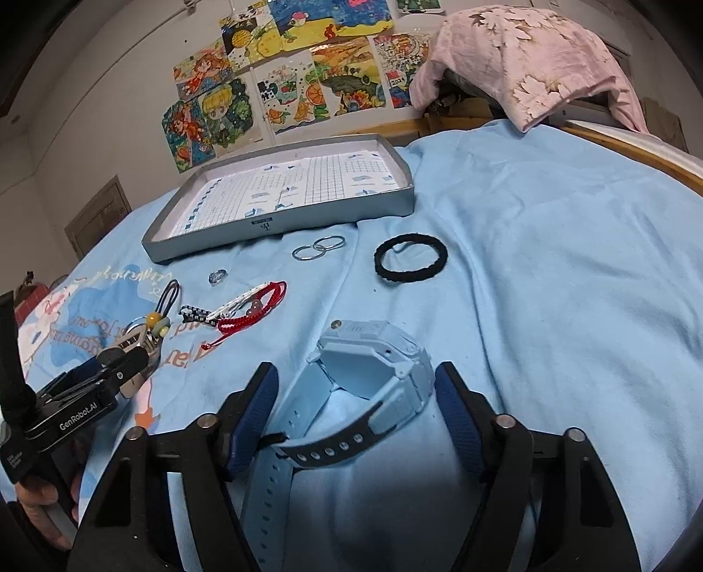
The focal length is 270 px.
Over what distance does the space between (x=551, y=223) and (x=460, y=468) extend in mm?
149

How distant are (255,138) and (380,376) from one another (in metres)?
1.270

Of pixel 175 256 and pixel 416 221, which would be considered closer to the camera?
pixel 416 221

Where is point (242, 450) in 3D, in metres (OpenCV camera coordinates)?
(-0.034, 0.047, 0.068)

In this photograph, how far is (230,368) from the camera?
0.426 feet

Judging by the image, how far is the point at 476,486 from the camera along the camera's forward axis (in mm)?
70

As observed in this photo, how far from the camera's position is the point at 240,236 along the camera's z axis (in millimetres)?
269

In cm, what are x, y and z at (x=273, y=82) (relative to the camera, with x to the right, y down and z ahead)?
(-34.6, -92.7, 86.2)

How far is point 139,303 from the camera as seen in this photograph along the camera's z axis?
240 millimetres

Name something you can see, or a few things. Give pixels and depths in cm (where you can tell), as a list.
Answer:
- red cord bracelet (255, 308)
- light blue watch (373, 374): 9.9 cm
- black hair tie (411, 264)
- wooden bed rail (637, 149)

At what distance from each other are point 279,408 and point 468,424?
0.069 meters

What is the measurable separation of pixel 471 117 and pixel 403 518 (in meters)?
0.921

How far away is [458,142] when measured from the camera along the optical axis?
35.8 cm

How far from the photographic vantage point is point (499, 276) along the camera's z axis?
13.9 cm

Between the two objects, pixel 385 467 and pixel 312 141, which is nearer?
pixel 385 467

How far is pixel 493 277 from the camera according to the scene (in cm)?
14.2

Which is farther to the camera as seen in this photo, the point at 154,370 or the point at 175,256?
the point at 175,256

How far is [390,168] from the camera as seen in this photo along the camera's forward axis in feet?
1.167
